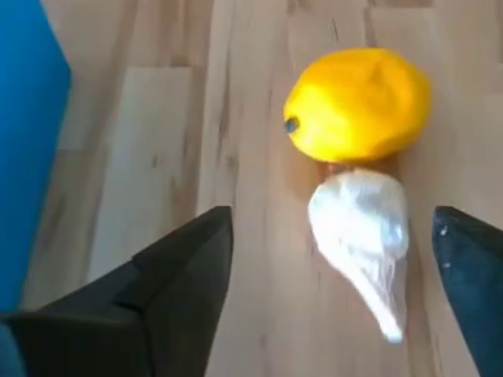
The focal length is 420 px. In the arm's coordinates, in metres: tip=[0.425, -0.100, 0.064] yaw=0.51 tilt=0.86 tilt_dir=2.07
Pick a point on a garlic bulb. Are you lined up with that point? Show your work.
Garlic bulb: pixel (362, 236)
Spot straight below the gripper: (323, 287)
Error right in the picture ≈ 0.015 m
Error up in the picture ≈ 0.016 m
Picture right, in the arm's axes = (cos(yaw), sin(yaw)) = (cos(0.51), sin(0.51)) = (0.873, 0.488)
Picture up, in the arm's axes = (-sin(yaw), cos(yaw)) = (-0.488, 0.873)
Move = error right × picture right + error up × picture up = 0.015 × (0.873, 0.488) + 0.016 × (-0.488, 0.873) = (0.005, 0.021) m
New position = tip + move = (0.425, -0.100) + (0.005, 0.021) = (0.430, -0.079) m
Distance to move = √(0.005² + 0.021²) = 0.022 m
Lined up (within 0.02 m)? 0.022 ≥ 0.02, so no
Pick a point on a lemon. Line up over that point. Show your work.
Lemon: pixel (355, 104)
Spot straight below the gripper: (323, 287)
Error right in the picture ≈ 0.011 m
Error up in the picture ≈ 0.059 m
Picture right, in the arm's axes = (cos(yaw), sin(yaw)) = (cos(0.51), sin(0.51)) = (0.873, 0.488)
Picture up, in the arm's axes = (-sin(yaw), cos(yaw)) = (-0.488, 0.873)
Move = error right × picture right + error up × picture up = 0.011 × (0.873, 0.488) + 0.059 × (-0.488, 0.873) = (-0.019, 0.057) m
New position = tip + move = (0.425, -0.100) + (-0.019, 0.057) = (0.406, -0.043) m
Distance to move = √((-0.019)² + 0.057²) = 0.060 m
Lined up before the move (within 0.02 m)? 0.060 ≥ 0.02, so no
